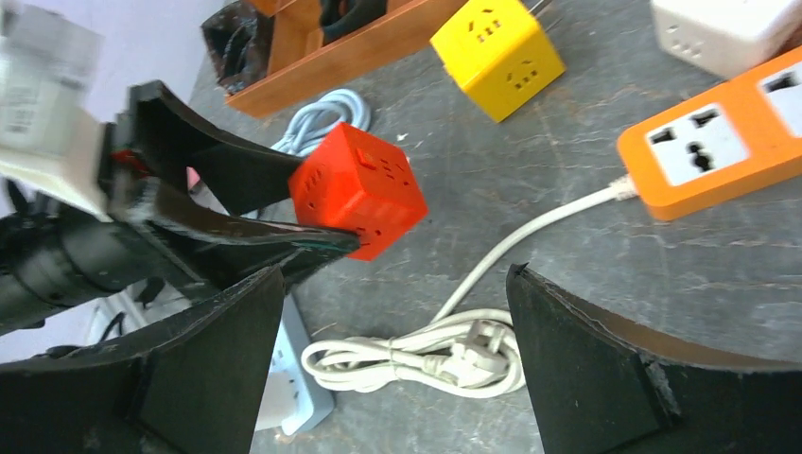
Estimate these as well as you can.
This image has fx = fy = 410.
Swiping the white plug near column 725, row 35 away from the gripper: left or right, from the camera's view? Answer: right
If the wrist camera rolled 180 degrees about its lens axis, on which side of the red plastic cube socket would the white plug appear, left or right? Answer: left
